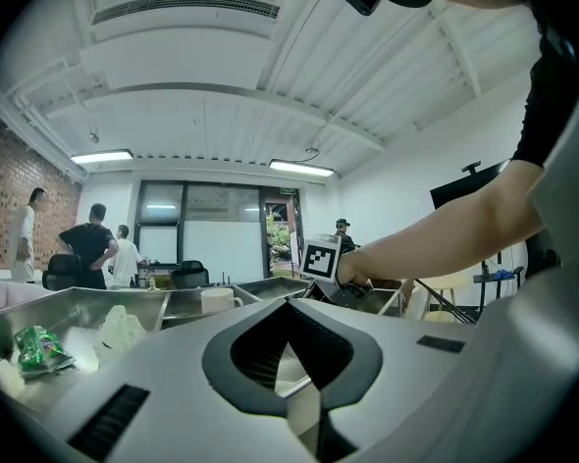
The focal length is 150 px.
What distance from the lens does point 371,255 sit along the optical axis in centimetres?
24.1

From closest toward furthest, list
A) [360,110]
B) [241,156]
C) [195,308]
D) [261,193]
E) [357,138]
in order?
[195,308] → [360,110] → [357,138] → [241,156] → [261,193]

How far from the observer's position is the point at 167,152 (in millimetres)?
1941

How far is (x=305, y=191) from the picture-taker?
11.070 feet

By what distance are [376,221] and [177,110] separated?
3738 mm

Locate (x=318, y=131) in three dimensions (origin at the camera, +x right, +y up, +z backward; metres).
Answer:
(0.465, 1.594, -2.063)

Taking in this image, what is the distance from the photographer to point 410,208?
2.09 meters

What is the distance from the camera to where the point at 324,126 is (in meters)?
1.76

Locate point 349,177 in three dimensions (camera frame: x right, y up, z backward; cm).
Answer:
(146.5, 131.3, -330.2)

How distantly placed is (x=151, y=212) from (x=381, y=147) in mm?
4470

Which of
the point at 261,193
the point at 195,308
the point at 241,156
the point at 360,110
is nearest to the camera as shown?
the point at 195,308

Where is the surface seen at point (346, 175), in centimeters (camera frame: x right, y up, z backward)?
(142.9, 139.6, -339.0)

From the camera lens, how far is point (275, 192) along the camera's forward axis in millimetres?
3307

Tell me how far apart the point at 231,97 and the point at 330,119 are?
1.31m

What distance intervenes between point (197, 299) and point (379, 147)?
3227 millimetres

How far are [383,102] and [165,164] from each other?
3.64 meters

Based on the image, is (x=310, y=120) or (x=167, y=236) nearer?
(x=310, y=120)

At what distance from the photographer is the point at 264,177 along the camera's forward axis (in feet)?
9.86

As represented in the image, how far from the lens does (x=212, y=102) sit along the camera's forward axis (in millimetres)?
1298

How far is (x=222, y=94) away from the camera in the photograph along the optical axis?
1068 millimetres

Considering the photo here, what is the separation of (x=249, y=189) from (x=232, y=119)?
1.61m

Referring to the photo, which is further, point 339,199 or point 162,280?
point 339,199

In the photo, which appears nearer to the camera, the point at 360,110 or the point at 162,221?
the point at 360,110
